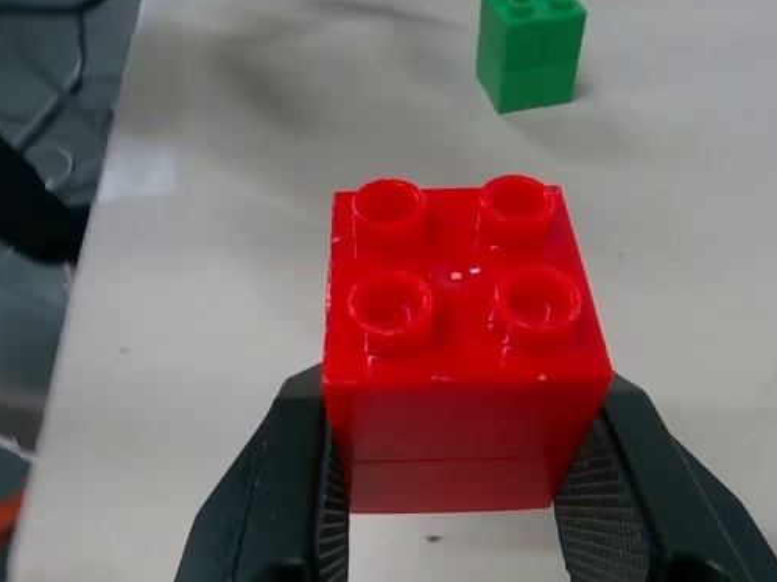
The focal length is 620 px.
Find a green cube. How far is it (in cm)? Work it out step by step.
Pixel: (530, 41)
Edges: (478, 37), (582, 45)
Span in pixels = √((582 - 478)² + (45 - 37)²) = 104 px
Real span ≈ 3.9 cm
Depth = focal length · real span / span in pixels = 620 · 3.9 / 104 = 23.2 cm
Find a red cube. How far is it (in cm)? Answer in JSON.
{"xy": [464, 332], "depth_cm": 6.9}
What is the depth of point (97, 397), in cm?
17.4
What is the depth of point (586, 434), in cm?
7.5
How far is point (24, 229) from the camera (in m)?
0.983
